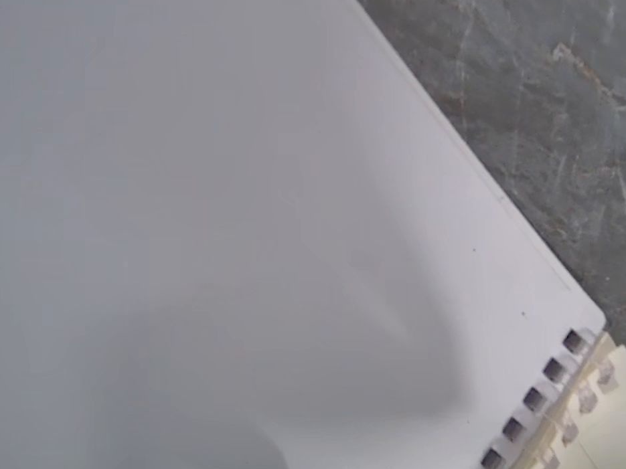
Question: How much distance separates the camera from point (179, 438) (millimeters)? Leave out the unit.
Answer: 90

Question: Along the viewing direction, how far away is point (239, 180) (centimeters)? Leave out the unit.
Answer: 9.3

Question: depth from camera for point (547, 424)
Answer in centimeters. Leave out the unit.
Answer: 12.1

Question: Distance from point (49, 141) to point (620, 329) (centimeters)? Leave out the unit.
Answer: 15.7

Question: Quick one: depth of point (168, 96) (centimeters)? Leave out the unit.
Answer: 8.9

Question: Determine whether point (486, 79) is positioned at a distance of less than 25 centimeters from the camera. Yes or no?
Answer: yes

